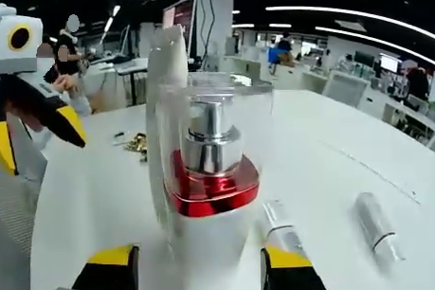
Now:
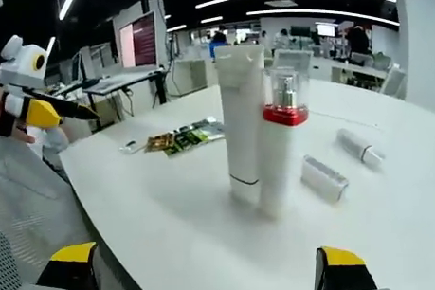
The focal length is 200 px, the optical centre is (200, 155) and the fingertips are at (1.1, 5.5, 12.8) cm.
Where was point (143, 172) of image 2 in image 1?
[105, 172]
